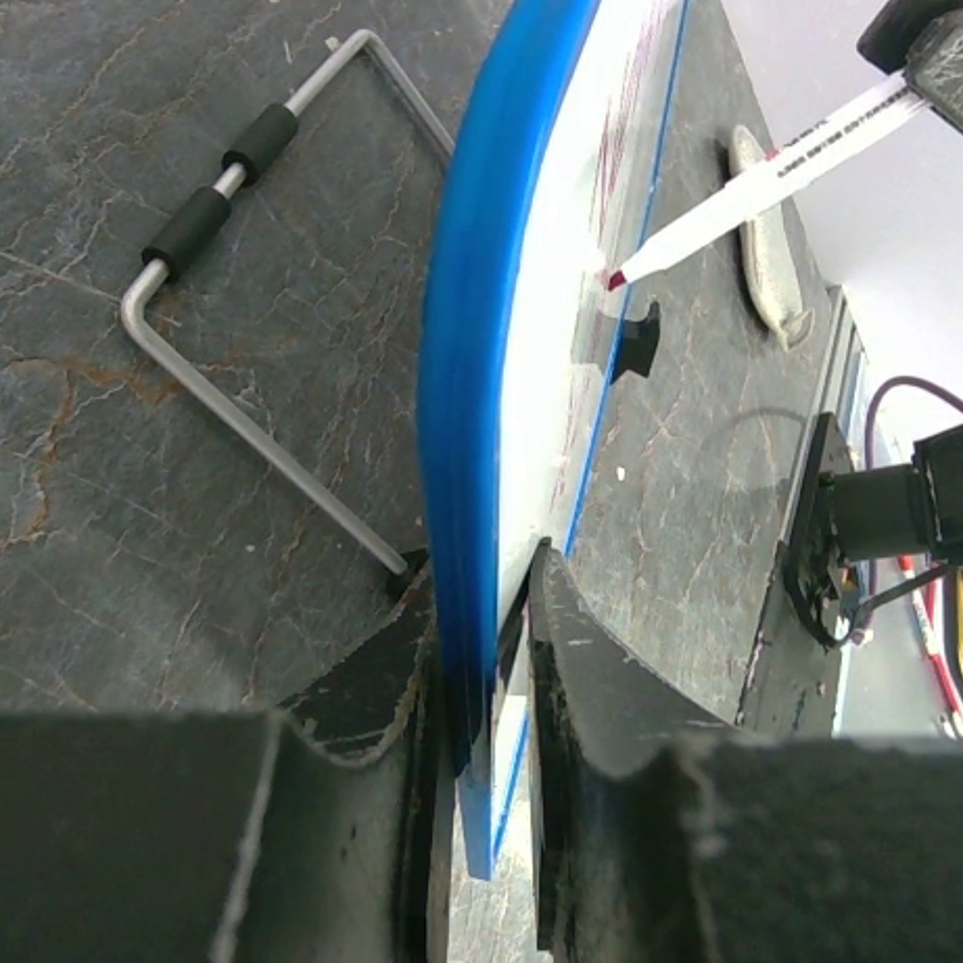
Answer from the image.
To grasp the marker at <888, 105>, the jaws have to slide right.
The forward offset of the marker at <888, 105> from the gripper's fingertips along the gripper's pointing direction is 3.4 in.
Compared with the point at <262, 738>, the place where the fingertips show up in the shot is higher.
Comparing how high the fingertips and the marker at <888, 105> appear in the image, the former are lower.
